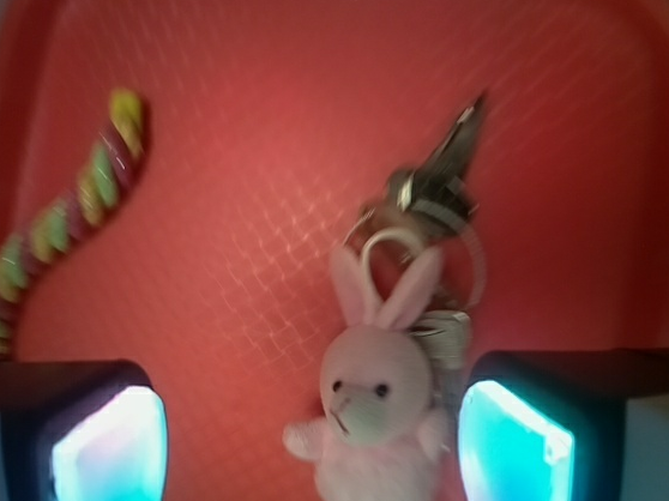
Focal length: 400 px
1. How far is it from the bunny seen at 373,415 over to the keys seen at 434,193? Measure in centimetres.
About 8.0 cm.
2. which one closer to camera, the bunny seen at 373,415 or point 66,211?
The bunny seen at 373,415.
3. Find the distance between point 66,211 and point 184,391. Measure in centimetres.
About 9.5 cm.
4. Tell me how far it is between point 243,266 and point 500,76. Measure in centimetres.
About 12.7 cm.
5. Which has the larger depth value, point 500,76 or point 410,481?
Point 500,76.
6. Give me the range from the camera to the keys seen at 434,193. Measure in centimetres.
About 14.7 cm.
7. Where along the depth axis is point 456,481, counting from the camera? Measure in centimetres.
About 15.3 cm.
